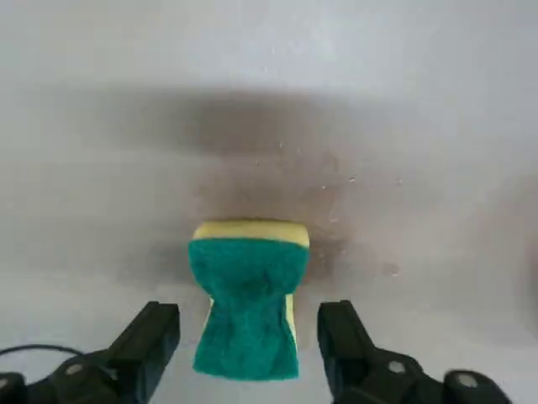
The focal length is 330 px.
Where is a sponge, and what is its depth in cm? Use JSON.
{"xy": [247, 263], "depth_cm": 18.3}
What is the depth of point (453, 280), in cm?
22.5
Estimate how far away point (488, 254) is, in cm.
21.7
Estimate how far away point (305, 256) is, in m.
0.18
